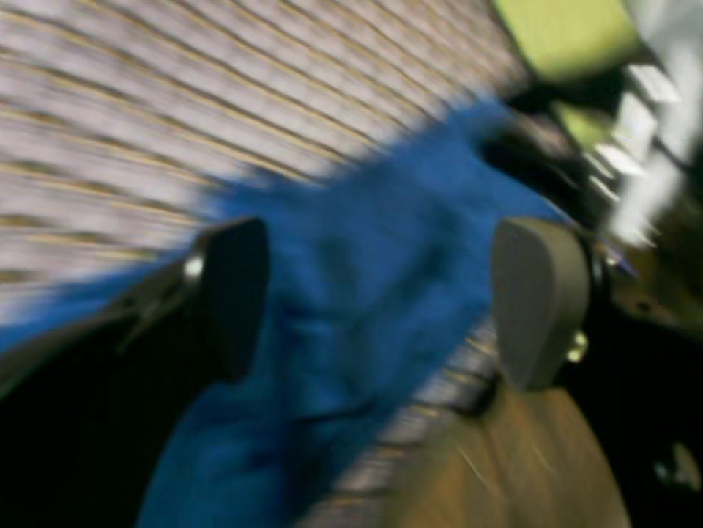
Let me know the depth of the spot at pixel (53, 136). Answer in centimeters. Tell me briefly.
In camera coordinates, the spot at pixel (53, 136) has a depth of 22.1 centimeters.
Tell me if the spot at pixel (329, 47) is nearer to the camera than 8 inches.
No.
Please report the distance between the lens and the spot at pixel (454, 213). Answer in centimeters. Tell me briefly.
The camera sees the spot at pixel (454, 213) at a depth of 32.5 centimeters.
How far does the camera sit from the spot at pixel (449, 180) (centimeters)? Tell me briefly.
The distance between the lens and the spot at pixel (449, 180) is 33.7 centimeters.
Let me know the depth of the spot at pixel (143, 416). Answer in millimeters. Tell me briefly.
From the viewpoint of this photo, the spot at pixel (143, 416) is 72 millimeters away.
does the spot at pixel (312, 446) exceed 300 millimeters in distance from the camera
No.
